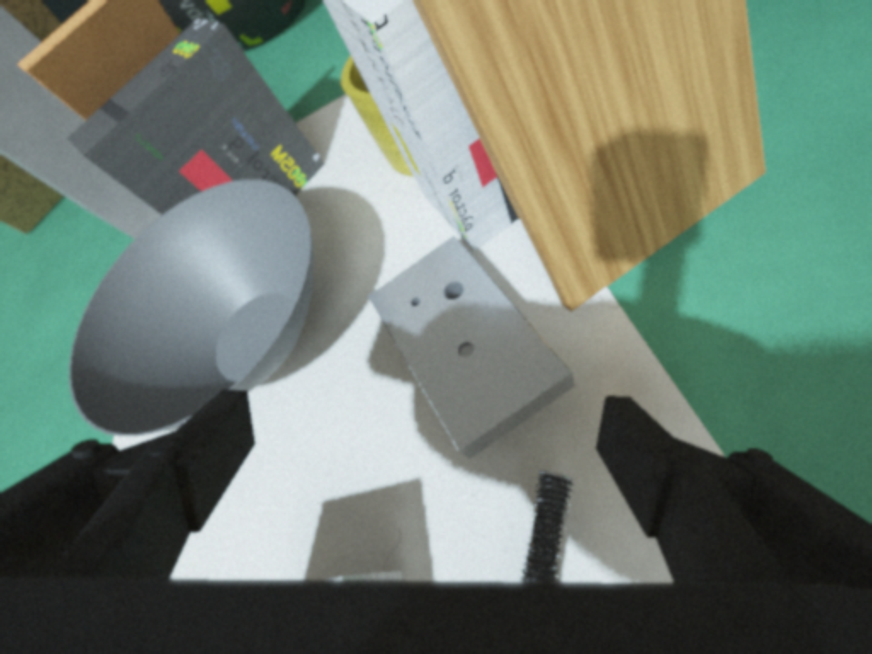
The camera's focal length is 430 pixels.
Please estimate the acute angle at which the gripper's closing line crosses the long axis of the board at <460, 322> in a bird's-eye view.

60 degrees.

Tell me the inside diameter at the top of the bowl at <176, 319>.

12.5 centimetres.

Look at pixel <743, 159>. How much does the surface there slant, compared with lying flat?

65 degrees.

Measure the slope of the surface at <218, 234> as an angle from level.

52 degrees.

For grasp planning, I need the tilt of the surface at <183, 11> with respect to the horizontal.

65 degrees.

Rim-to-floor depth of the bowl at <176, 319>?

4.6 centimetres.

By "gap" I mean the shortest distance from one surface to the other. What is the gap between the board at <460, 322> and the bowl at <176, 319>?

2.5 centimetres.

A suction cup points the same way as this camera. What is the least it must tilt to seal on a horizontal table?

33 degrees.

